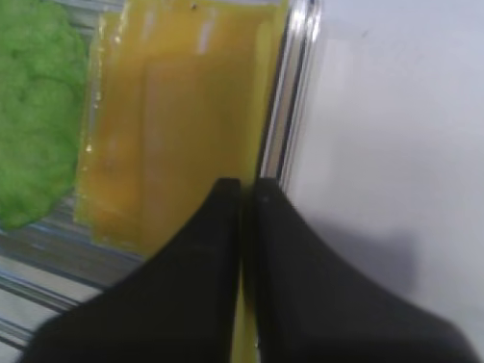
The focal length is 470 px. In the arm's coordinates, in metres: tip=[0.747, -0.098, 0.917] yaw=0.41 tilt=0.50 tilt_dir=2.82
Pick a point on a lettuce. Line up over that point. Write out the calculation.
Lettuce: pixel (11, 54)
Where the gripper would land: (313, 171)
Gap right in the image: about -0.120 m
Gap up in the image: about 0.047 m
Image right, in the arm's axes = (cos(yaw), sin(yaw)) = (cos(0.41), sin(0.41)) = (0.917, 0.399)
Image up, in the arm's axes = (-sin(yaw), cos(yaw)) = (-0.399, 0.917)
Move = gap right * image right + gap up * image up = -0.120 * (0.917, 0.399) + 0.047 * (-0.399, 0.917) = (-0.129, -0.005) m
Target = tip + move = (0.747, -0.098) + (-0.129, -0.005) = (0.618, -0.103) m
Distance to move = sqrt((-0.129)^2 + (-0.005)^2) = 0.129 m
Already lined up (within 0.02 m)? 0.129 >= 0.02, so no
